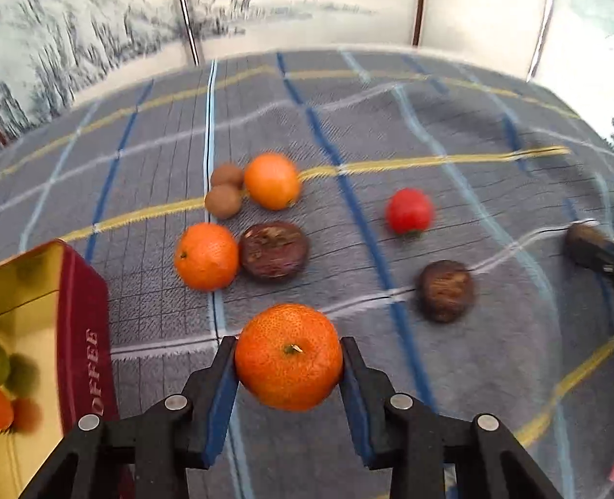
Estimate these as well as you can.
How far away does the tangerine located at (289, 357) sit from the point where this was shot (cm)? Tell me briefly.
The tangerine located at (289, 357) sits 9.0 centimetres from the camera.
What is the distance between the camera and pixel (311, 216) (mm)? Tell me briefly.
Pixel (311, 216) lies at roughly 206 millimetres from the camera.
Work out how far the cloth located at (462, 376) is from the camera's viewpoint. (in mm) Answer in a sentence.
From the viewpoint of this photo, the cloth located at (462, 376) is 142 millimetres away.
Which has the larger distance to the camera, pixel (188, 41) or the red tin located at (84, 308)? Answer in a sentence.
Checking pixel (188, 41) against the red tin located at (84, 308), the farther from the camera turns out to be pixel (188, 41).
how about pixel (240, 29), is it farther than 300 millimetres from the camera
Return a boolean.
true
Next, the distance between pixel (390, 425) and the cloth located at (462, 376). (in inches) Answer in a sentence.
The direct distance between pixel (390, 425) and the cloth located at (462, 376) works out to 4.0 inches.
